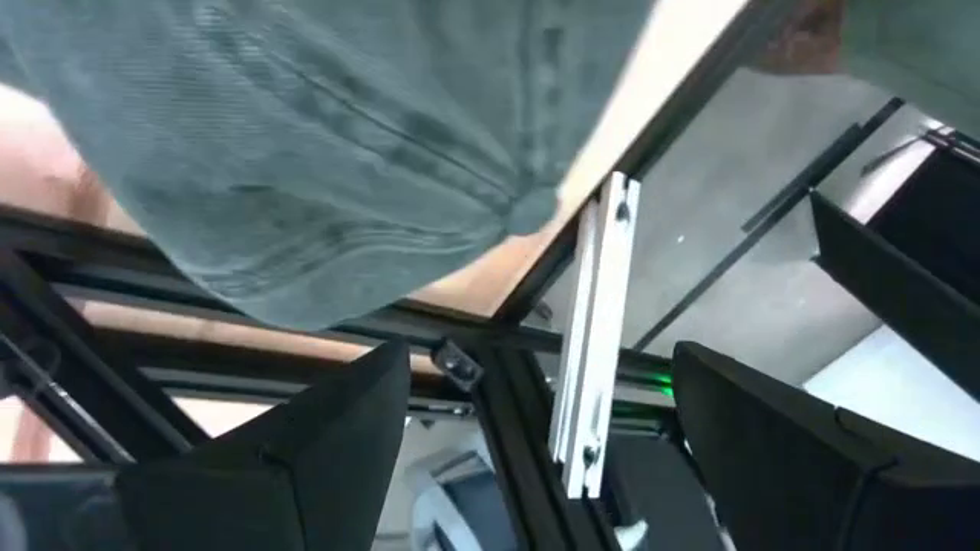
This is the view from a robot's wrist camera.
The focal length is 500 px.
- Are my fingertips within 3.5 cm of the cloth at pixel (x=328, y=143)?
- No
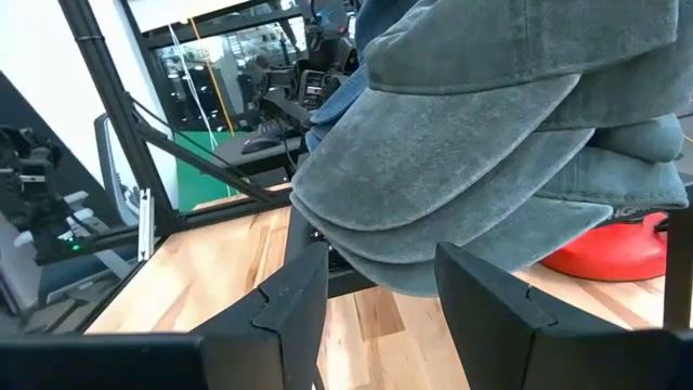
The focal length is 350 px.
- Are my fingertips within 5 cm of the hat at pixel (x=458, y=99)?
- No
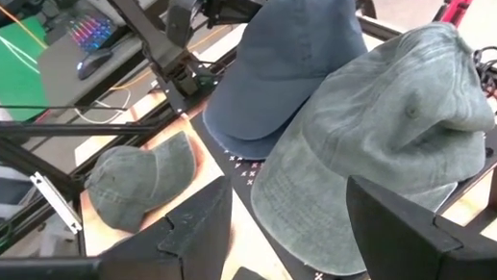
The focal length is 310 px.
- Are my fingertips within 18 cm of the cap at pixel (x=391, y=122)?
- Yes
